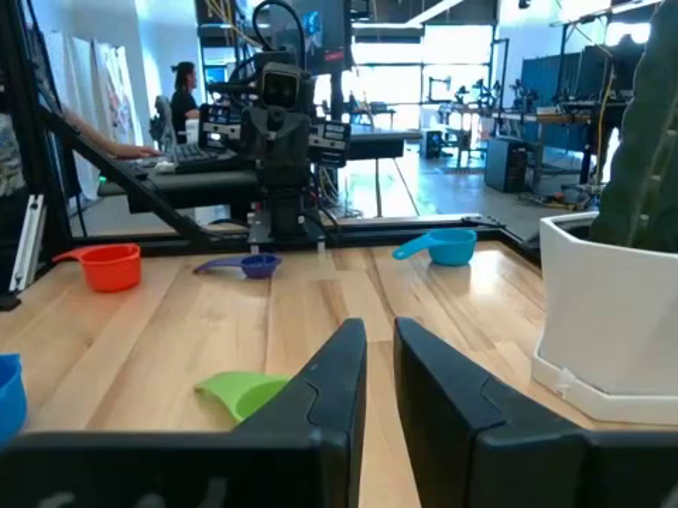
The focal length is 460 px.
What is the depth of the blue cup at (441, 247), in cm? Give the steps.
Real span ~ 10.9 cm
Edge pixels: (400, 247), (473, 247)
Span in the image = 473 - 400 = 73 px
Depth = focal length * real span / span in the image = 460 * 10.9 / 73 = 68.7 cm
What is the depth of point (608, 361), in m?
0.35
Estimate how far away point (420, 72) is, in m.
4.94
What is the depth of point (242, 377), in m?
0.38
